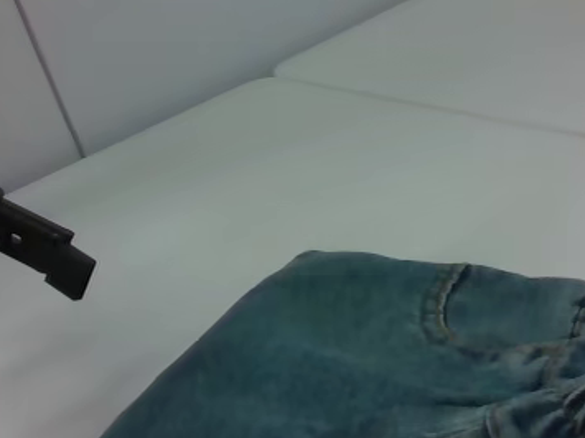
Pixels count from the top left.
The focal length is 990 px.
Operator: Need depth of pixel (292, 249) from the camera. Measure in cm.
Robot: ~64.6 centimetres
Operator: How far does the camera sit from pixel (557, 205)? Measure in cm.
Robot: ~59.4 centimetres
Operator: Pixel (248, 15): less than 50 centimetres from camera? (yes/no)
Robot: no
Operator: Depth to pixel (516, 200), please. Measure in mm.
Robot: ~616 millimetres
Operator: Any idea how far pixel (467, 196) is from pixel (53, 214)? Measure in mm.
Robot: ~369 millimetres
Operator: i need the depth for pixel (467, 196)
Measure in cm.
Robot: ~64.0 centimetres
